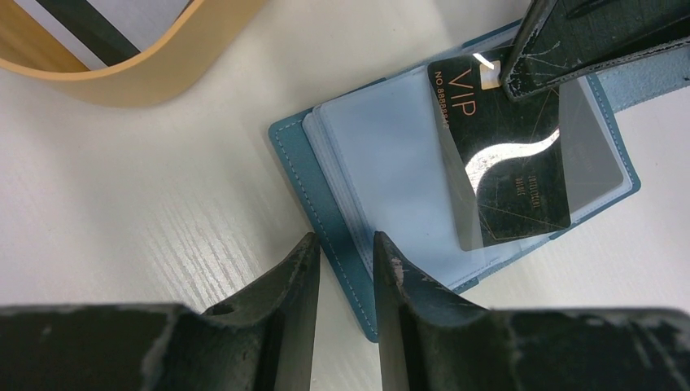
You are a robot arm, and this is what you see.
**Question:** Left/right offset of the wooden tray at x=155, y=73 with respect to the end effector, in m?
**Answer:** Roughly 0.062m left.

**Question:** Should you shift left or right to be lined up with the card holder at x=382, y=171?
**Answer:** Confirmed: right.

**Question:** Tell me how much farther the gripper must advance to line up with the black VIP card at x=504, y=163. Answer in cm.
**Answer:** Still 3.1cm.

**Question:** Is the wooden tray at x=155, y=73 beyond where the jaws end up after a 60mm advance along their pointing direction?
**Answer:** nope

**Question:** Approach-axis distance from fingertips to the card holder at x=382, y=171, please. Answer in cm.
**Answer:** Approximately 2.4cm.

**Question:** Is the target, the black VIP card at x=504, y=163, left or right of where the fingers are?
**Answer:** Going by the photo, right.

